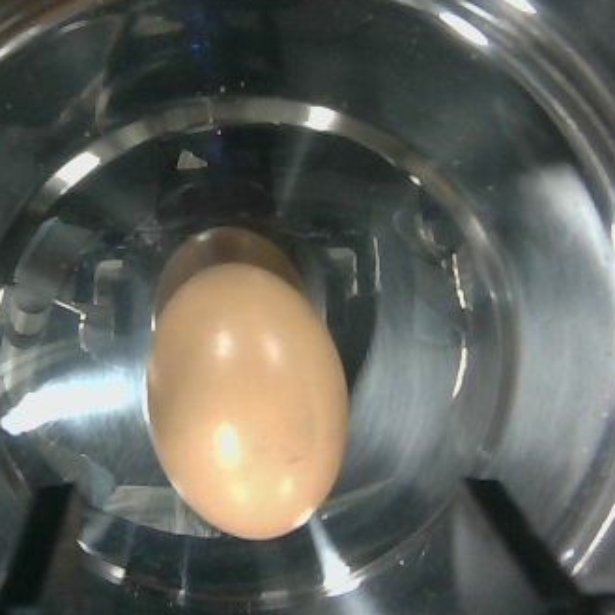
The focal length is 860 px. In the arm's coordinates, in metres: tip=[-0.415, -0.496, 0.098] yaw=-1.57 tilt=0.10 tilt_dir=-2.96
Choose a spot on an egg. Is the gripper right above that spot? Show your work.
Egg: at (243, 365)
Where the gripper would land: (264, 522)
Offset right in the image ≈ -0.004 m
Offset up in the image ≈ 0.031 m
Image right, in the arm's axes = (cos(yaw), sin(yaw)) = (cos(-1.57), sin(-1.57)) = (0.001, -1.000)
Image up, in the arm's axes = (-sin(yaw), cos(yaw)) = (1.000, 0.001)
Move = offset right · image right + offset up · image up = -0.004 · (0.001, -1.000) + 0.031 · (1.000, 0.001) = (0.031, 0.004) m
New position = tip + move = (-0.415, -0.496) + (0.031, 0.004) = (-0.384, -0.492) m
Length of the move = √(0.031² + 0.004²) = 0.031 m
Lined up (within 0.02 m)? 0.031 ≥ 0.02, so no
